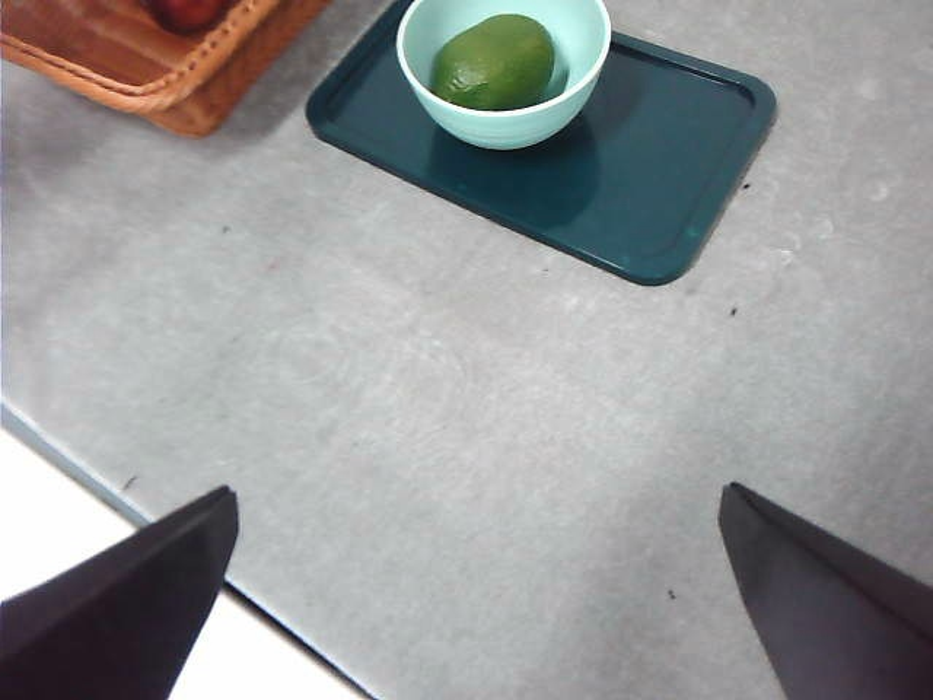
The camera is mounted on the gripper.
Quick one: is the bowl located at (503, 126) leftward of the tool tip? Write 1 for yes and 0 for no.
0
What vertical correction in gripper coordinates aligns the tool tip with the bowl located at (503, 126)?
5.6 centimeters up
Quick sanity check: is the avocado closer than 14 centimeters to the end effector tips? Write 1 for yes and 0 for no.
0
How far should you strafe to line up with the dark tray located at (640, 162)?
9.7 centimeters to the right
